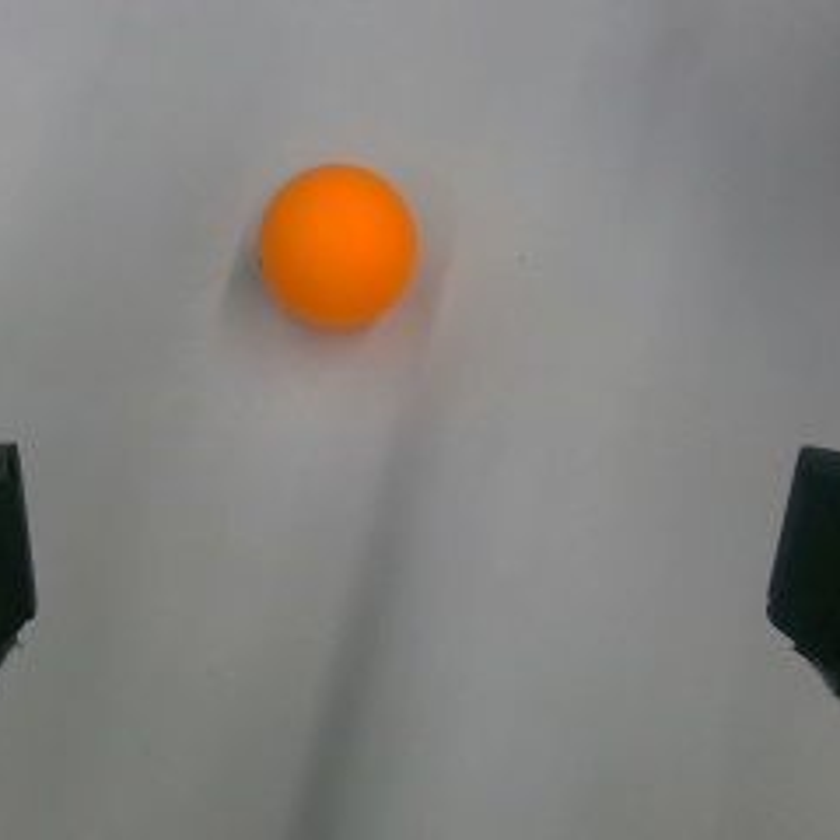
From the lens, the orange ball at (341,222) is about 17.9 cm away.
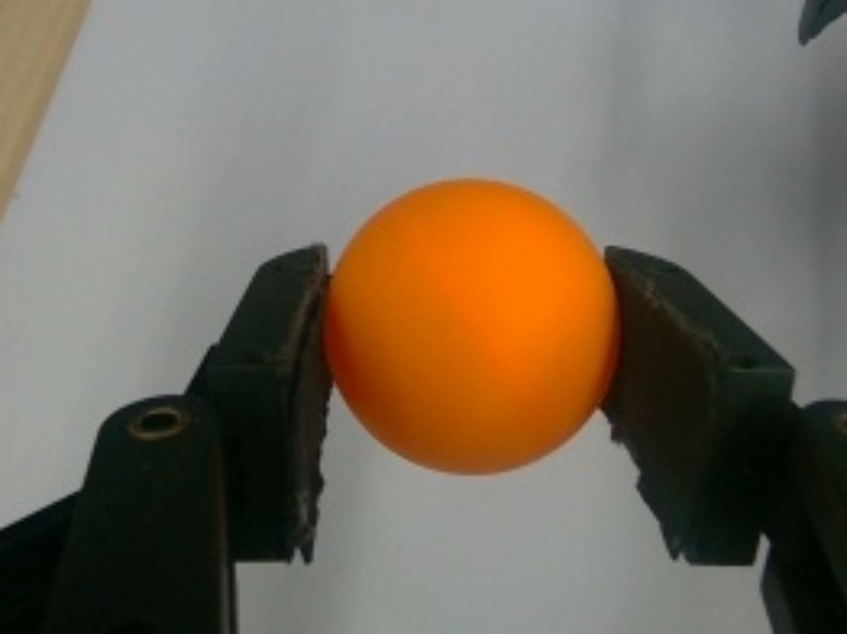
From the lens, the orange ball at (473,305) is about 7.5 cm away.
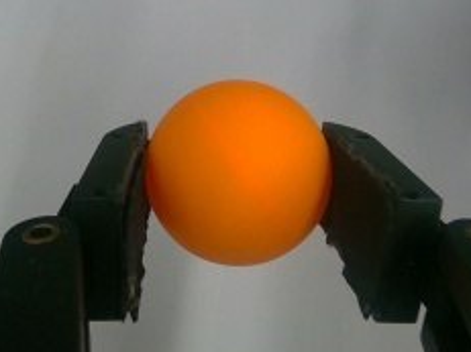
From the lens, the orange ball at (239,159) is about 7.5 cm away.
